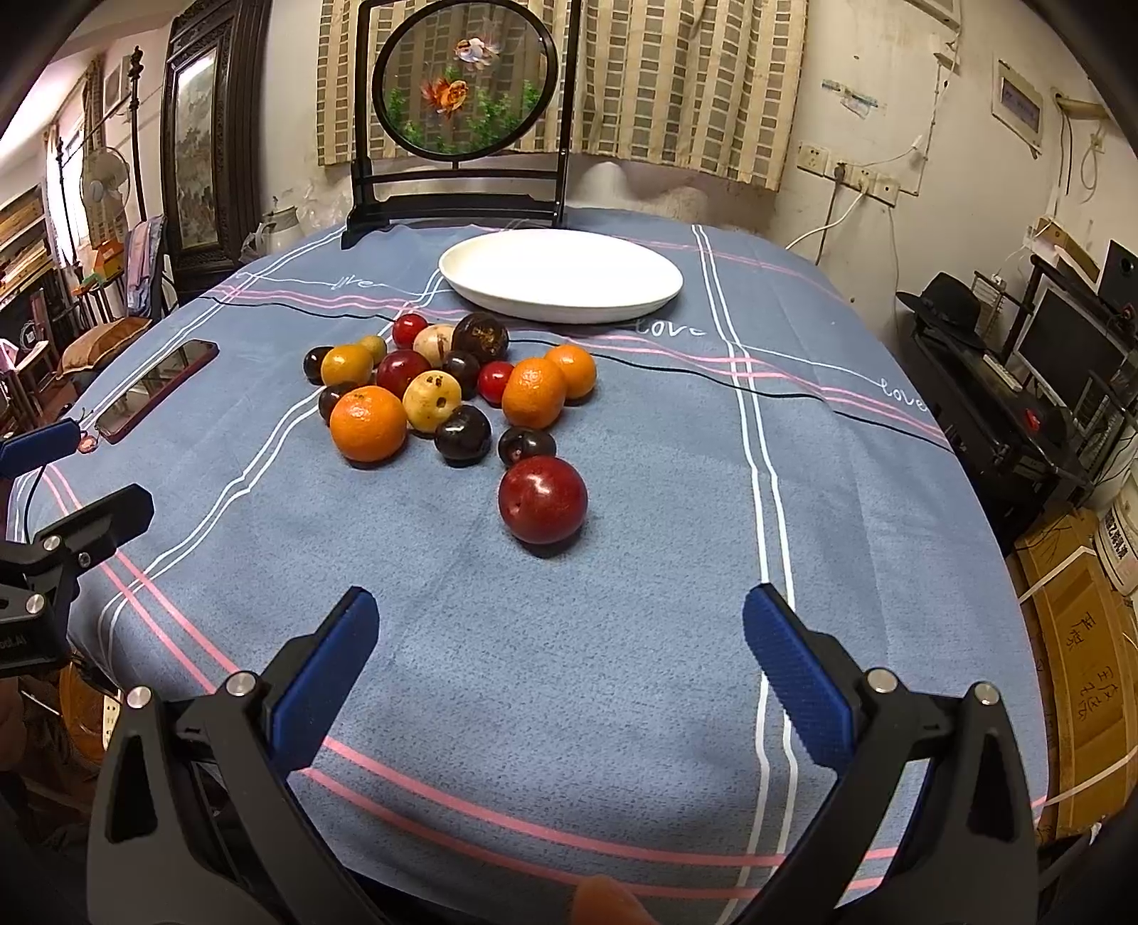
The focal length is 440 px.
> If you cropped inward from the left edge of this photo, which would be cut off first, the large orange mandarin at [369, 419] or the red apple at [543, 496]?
The large orange mandarin.
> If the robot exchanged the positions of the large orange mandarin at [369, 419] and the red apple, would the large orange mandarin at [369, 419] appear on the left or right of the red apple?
Right.
